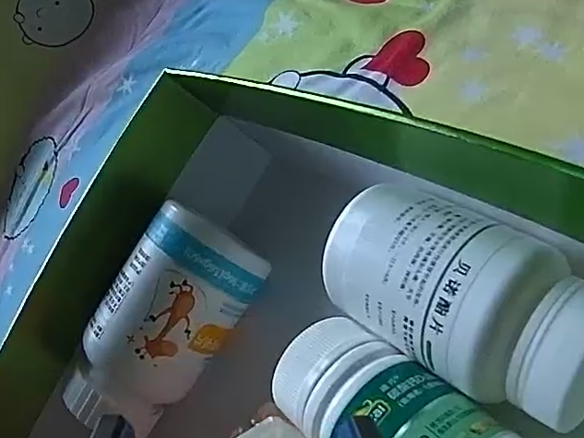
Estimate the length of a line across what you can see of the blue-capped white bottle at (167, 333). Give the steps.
Actual size ≈ 4.7 cm
Opposite edges: (106, 295), (208, 360)
Size in the image = √((208 - 106)² + (360 - 295)²) = 121 px
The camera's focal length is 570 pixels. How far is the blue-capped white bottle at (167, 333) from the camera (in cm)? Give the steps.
Depth = focal length × actual size / size in the image = 570 × 4.7 / 121 = 22.1 cm
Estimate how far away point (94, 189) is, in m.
0.231
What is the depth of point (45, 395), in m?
0.255
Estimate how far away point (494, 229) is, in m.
0.132
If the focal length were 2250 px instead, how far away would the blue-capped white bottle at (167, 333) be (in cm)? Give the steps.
Depth = focal length × actual size / size in the image = 2250 × 4.7 / 121 = 87.4 cm
